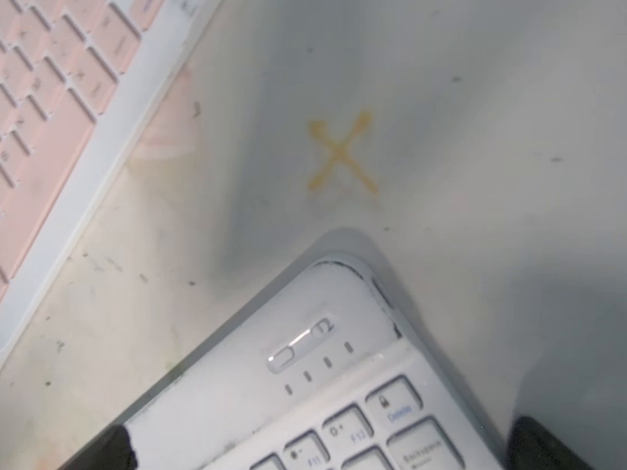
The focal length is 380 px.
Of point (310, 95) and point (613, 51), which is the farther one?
point (310, 95)

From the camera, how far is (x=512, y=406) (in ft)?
0.33

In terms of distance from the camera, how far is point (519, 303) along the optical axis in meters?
0.10

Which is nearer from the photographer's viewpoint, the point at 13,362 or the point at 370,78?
the point at 370,78

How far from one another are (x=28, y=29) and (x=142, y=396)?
0.472ft

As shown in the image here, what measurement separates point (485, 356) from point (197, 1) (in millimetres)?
129

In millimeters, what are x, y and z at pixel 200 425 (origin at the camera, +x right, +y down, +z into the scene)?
(-41, 65, 142)

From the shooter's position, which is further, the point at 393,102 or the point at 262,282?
the point at 262,282

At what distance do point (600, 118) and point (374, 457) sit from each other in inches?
4.02

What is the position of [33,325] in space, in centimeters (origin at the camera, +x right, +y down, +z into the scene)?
(-12.8, 3.8, 17.5)

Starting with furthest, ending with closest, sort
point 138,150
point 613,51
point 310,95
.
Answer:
point 138,150 > point 310,95 > point 613,51

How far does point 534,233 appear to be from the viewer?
9.3 cm

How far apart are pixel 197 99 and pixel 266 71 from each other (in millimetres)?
27

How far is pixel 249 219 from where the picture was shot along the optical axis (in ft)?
0.41

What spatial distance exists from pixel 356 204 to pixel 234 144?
4.4 centimetres

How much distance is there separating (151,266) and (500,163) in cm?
12.0

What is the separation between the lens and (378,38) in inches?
3.97

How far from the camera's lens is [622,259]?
0.09 metres

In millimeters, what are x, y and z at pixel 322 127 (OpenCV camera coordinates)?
(3, -29, 110)

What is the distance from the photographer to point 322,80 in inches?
4.26

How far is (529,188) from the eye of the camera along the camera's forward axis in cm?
9.3

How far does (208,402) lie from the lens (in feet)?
0.46

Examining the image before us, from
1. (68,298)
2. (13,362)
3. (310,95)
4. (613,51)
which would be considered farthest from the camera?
(13,362)
